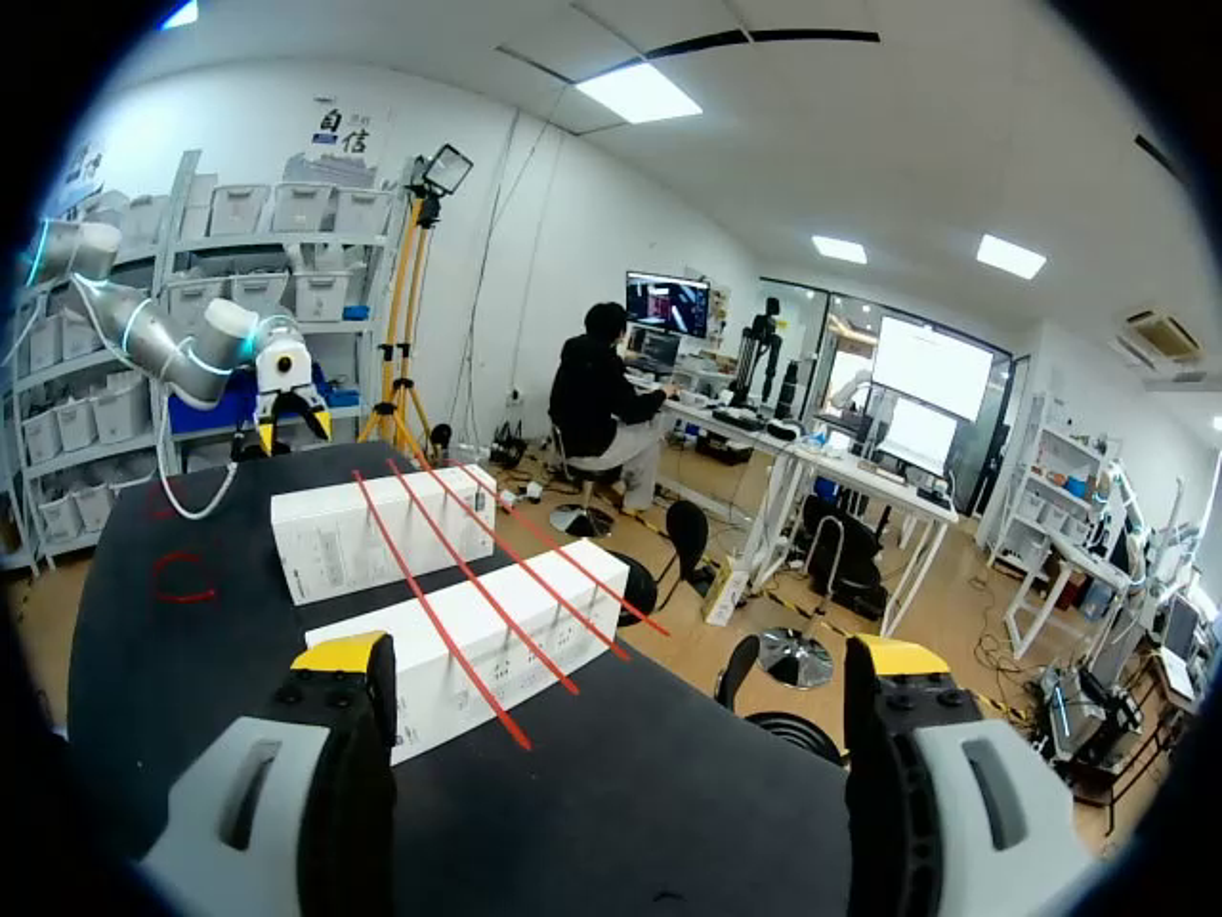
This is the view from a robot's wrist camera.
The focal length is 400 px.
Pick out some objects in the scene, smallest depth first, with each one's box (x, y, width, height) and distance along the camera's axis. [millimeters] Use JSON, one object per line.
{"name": "white box", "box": [306, 541, 322, 223], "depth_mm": 230}
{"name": "white box", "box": [271, 468, 224, 136], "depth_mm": 338}
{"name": "black chair", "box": [714, 634, 132, 132], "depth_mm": 701}
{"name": "white box", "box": [294, 271, 55, 50], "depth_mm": 1272}
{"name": "white box", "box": [334, 187, 59, 48], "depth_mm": 1278}
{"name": "computer monitor", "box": [626, 271, 84, 67], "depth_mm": 2409}

